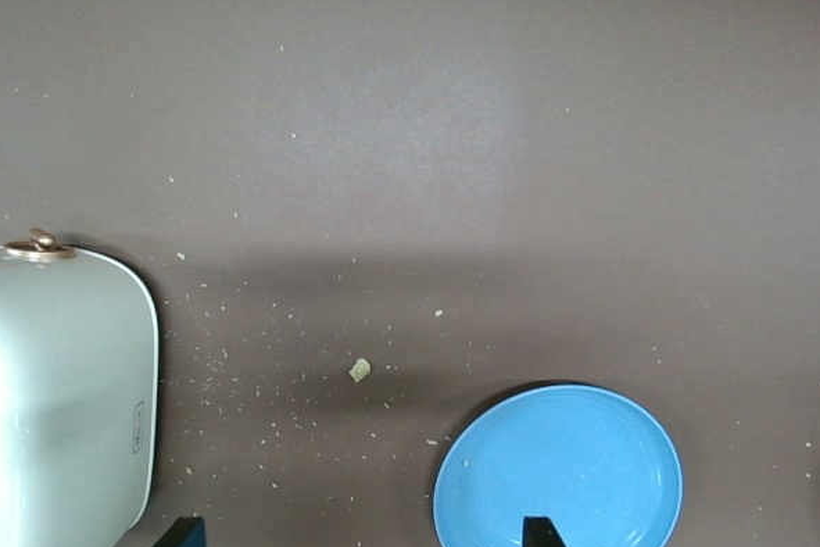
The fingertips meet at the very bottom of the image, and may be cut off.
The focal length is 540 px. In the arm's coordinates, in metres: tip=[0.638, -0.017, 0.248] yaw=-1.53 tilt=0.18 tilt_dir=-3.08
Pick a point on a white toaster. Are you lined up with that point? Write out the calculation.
White toaster: pixel (50, 429)
Going straight down, the gripper lands at: (384, 318)
Offset right in the image ≈ -0.171 m
Offset up in the image ≈ -0.019 m
Image right, in the arm's axes = (cos(yaw), sin(yaw)) = (cos(-1.53), sin(-1.53)) = (0.041, -0.999)
Image up, in the arm's axes = (-sin(yaw), cos(yaw)) = (0.999, 0.041)
Move = offset right * image right + offset up * image up = -0.171 * (0.041, -0.999) + (-0.019) * (0.999, 0.041) = (-0.026, 0.170) m
Target = tip + move = (0.638, -0.017) + (-0.026, 0.170) = (0.612, 0.153) m
Distance to move = sqrt((-0.026)^2 + 0.170^2) = 0.172 m
Lined up (within 0.02 m)? 0.172 >= 0.02, so no
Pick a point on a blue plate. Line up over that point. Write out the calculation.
Blue plate: pixel (559, 487)
Going straight down, the gripper lands at: (384, 318)
Offset right in the image ≈ 0.140 m
Offset up in the image ≈ -0.146 m
Image right, in the arm's axes = (cos(yaw), sin(yaw)) = (cos(-1.53), sin(-1.53)) = (0.041, -0.999)
Image up, in the arm's axes = (-sin(yaw), cos(yaw)) = (0.999, 0.041)
Move = offset right * image right + offset up * image up = 0.140 * (0.041, -0.999) + (-0.146) * (0.999, 0.041) = (-0.140, -0.146) m
Target = tip + move = (0.638, -0.017) + (-0.140, -0.146) = (0.498, -0.163) m
Distance to move = sqrt((-0.140)^2 + (-0.146)^2) = 0.202 m
Lined up before moving (within 0.02 m)? 0.202 >= 0.02, so no
